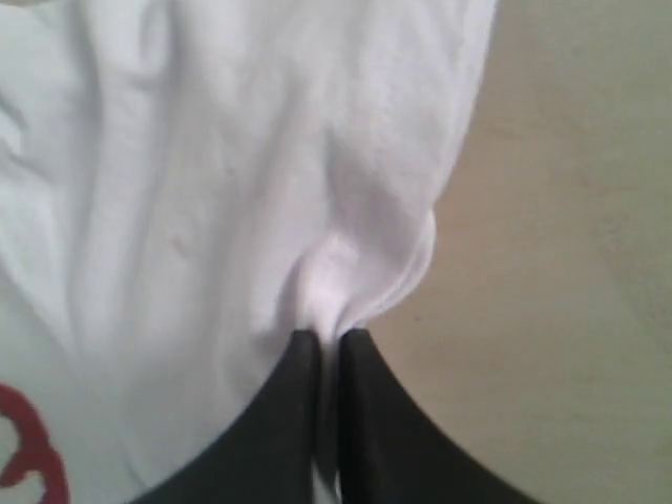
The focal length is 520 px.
distance camera the point at 593,484
Answer in a sentence.
=> The camera is 114 mm from the point at 593,484.
Depth of the point at 555,201 from the viewer? Answer in a sentence.
=> It's roughly 107 mm from the lens.
From where this photo was taken, how far away is the point at 465,396? Tell me briefly.
=> Roughly 125 mm from the viewpoint.
Calculate the distance from the point at 185,337 to the point at 593,484. Tell me briefly.
=> About 112 mm apart.
Depth to the point at 560,299, please. Answer in a sentence.
=> The camera is 110 mm from the point at 560,299.
What's the distance from my viewpoint to the point at 511,279? Tell me briefly.
=> Somewhere near 114 mm.
How far is the point at 185,337 from where the picture was taken? Tell me briefly.
=> About 155 mm from the camera.
What's the spatial distance between the point at 465,396 and the point at 555,201? Tell me briefly.
=> Looks like 51 mm.
